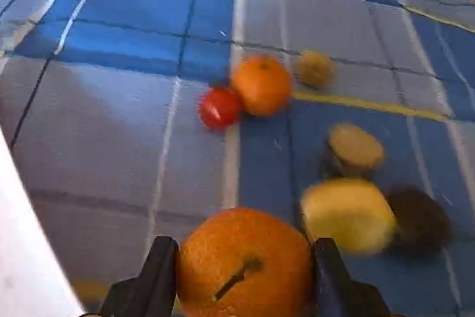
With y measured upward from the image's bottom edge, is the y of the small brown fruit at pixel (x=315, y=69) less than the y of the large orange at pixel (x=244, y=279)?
no
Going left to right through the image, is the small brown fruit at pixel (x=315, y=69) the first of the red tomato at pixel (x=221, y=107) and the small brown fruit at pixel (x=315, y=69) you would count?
no
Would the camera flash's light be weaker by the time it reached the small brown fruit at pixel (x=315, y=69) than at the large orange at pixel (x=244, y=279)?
yes
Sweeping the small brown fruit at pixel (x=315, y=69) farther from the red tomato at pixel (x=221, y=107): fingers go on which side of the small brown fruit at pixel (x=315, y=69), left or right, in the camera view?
left
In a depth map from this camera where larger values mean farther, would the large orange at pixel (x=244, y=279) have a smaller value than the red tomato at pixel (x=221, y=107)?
yes
